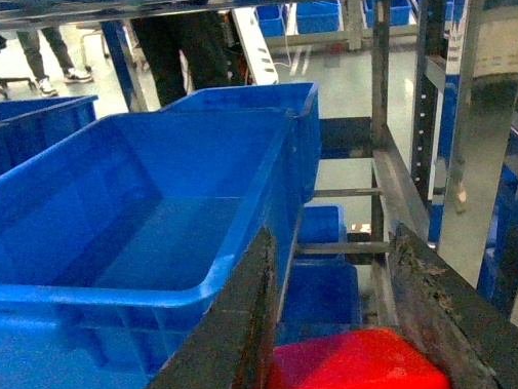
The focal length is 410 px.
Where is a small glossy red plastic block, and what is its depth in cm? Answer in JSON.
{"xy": [358, 376], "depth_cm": 7.4}
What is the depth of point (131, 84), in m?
1.111
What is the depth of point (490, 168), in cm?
29.5
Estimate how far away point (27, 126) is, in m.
0.921
